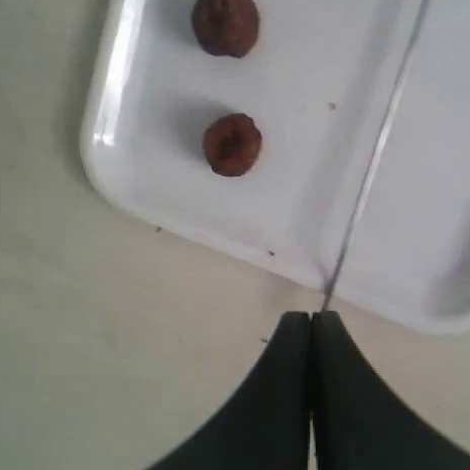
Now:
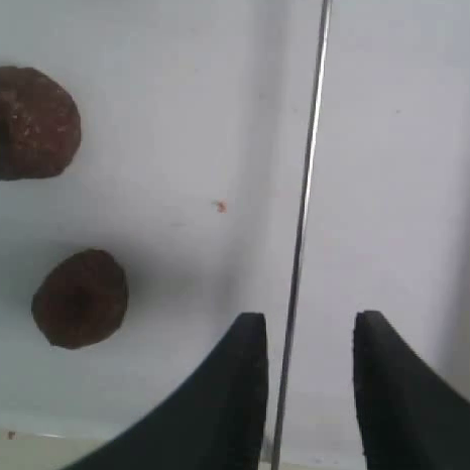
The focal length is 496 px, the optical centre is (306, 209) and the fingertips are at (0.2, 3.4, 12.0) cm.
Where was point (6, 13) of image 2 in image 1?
out of view
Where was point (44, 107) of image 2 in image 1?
[247, 10]
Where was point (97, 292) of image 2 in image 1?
[245, 137]
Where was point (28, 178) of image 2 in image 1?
[225, 54]
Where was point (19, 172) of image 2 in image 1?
[221, 47]
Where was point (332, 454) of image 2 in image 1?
[372, 298]
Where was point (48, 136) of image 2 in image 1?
[243, 30]
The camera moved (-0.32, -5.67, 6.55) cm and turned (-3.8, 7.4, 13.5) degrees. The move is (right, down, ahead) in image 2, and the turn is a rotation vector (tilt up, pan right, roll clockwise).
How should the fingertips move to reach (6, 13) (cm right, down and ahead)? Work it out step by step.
Same point in image 1: out of view, so can't triangulate
Depth by eye ~ 13.4 cm
Right of the camera = (x - centre x) * depth / focal length = (6 - 306) * 13.4 / 496 = -8.1 cm
Down from the camera = (y - centre y) * depth / focal length = (13 - 209) * 13.4 / 496 = -5.3 cm
Offset = (right, down, depth) - fingertips = (-8.1, -5.3, 13.4) - (0.2, 3.4, 12.0) = (-8.3, -8.7, 1.4) cm
Between the fingers? no
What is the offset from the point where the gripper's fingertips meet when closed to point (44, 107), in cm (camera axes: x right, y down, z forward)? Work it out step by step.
Same point in image 1: (247, 10)
Lens distortion: small
Without the rotation = (247, 10) rotated by (3.8, -7.4, -13.5) degrees = (126, -7)
Parallax in y = -7 - 107 = -114 px
Pixels from centre = -7 - 209 = -216 px
Depth = (focal length * move down - pixels from centre * move ahead) / parallax = (496 * (-5.67) - (-216) * 6.55) / (-114) = (-2812.32 - (-1414.8)) / (-114) = -1397.52 / (-114) = 12.3 cm
Right of the camera = (x - centre x) * depth / focal length = (44 - 306) * 12.3 / 496 = -6.5 cm
Down from the camera = (y - centre y) * depth / focal length = (107 - 209) * 12.3 / 496 = -2.5 cm
Offset = (right, down, depth) - fingertips = (-6.5, -2.5, 12.3) - (0.2, 3.4, 12.0) = (-6.7, -5.9, 0.3) cm
Between the fingers? no
